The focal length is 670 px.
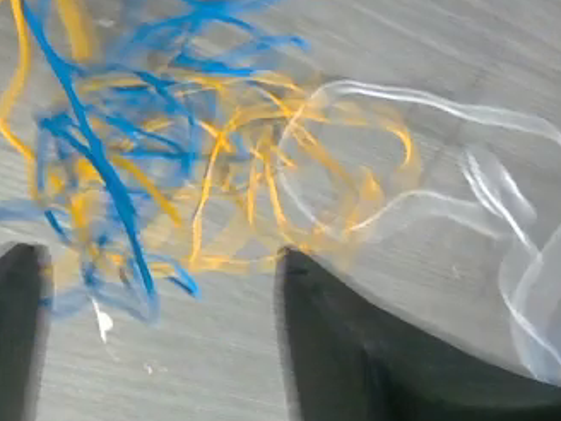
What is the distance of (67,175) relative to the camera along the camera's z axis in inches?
9.61

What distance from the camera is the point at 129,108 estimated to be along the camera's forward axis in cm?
24.1

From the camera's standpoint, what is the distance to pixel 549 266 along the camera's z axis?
1.167 ft

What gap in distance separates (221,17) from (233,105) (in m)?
0.034

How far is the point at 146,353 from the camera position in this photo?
29.5cm

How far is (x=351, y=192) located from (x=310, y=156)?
0.027 meters

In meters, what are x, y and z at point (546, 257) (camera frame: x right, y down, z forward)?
(0.128, 0.022, 0.352)

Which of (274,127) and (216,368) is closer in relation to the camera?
(274,127)

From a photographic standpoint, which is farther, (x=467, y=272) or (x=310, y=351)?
(x=467, y=272)

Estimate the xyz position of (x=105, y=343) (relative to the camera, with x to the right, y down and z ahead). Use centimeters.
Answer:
(-7.6, 5.7, 28.5)

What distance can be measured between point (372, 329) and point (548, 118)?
24.3cm

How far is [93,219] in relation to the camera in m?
0.256

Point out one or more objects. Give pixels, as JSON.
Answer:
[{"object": "clear white cable", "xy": [517, 207]}]

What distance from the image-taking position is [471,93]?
0.954 ft

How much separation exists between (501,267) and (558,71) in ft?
0.320

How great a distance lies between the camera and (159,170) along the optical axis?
257 millimetres

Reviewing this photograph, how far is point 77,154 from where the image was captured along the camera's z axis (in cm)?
24.2

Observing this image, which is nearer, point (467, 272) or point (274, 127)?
point (274, 127)
